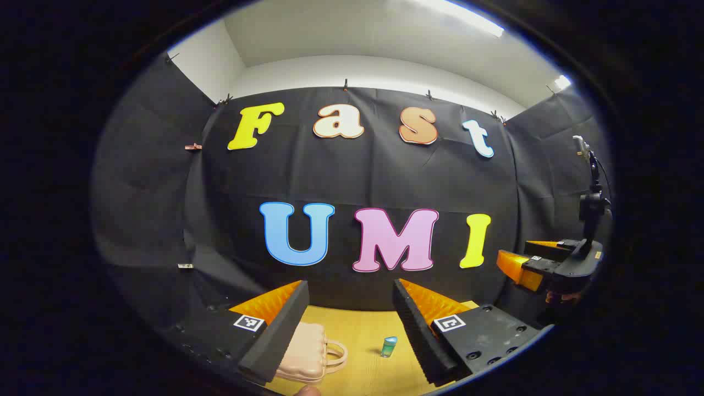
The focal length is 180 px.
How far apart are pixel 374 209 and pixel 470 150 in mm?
647

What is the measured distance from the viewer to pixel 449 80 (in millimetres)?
913

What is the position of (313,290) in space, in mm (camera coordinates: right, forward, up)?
(-193, 712, -463)

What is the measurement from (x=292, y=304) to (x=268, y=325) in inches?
1.29

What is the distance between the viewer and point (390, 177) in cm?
74.4

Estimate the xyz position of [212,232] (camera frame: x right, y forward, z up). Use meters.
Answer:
(-0.731, 0.678, -0.176)

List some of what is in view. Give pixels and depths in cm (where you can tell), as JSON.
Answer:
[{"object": "bench", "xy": [362, 336], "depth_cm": 53.4}, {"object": "small bottle", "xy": [389, 347]}]

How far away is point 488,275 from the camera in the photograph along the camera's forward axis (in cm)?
71.4

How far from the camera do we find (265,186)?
28.15 inches

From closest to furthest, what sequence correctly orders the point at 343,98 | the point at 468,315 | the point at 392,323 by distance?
1. the point at 468,315
2. the point at 392,323
3. the point at 343,98

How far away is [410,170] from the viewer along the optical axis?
75.2cm

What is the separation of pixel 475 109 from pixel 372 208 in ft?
3.535

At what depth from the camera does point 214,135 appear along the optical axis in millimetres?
733

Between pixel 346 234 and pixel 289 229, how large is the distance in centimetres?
23.8

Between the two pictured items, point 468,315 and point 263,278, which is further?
point 263,278

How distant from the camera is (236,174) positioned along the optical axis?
711 millimetres

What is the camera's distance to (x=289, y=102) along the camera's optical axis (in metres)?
0.798
